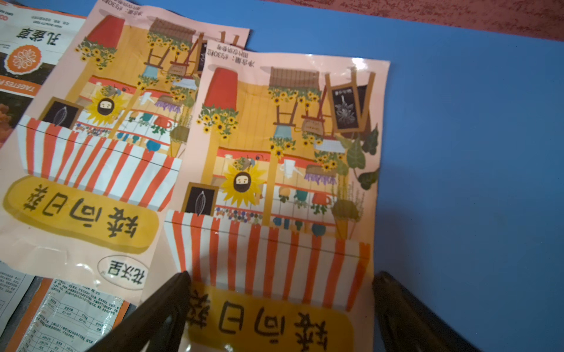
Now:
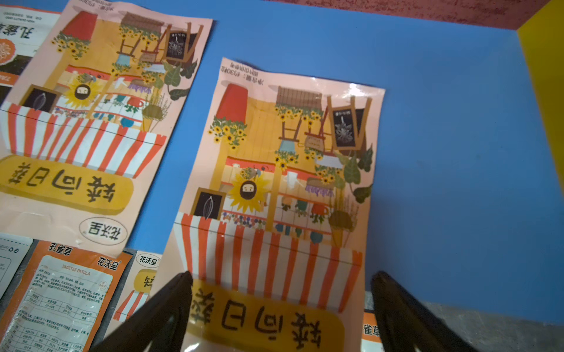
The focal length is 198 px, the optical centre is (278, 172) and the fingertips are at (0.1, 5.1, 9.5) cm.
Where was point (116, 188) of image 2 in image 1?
[139, 222]
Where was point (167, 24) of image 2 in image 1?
[199, 32]
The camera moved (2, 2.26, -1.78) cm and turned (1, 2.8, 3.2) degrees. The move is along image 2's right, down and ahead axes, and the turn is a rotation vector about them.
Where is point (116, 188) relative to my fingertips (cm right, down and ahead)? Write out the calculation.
In image 1: (139, 222)
Lens distortion: small
Corrected for the turn = (139, 222) rotated by (-1, -2.8, -3.2) degrees = (127, 236)
Disparity in y = 236 − 188 = 48 px
Pixels from centre = 236 − 172 = 64 px
Depth = (focal length × move down − pixels from centre × move ahead) / disparity = (198 × 2.26 − 64 × (-1.78)) / 48 = (447.48 − (-113.92)) / 48 = 561.4 / 48 = 11.7 cm
Right of the camera = (x − centre x) × depth / focal length = (116 − 278) × 11.7 / 198 = -9.6 cm
Down from the camera = (y − centre y) × depth / focal length = (188 − 172) × 11.7 / 198 = 0.9 cm
From the fingertips = (right, down, depth) − fingertips = (-9.6, 0.9, 11.7) − (0.1, 5.1, 9.5) = (-9.7, -4.2, 2.2) cm
Would the fingertips close on that exact spot? no
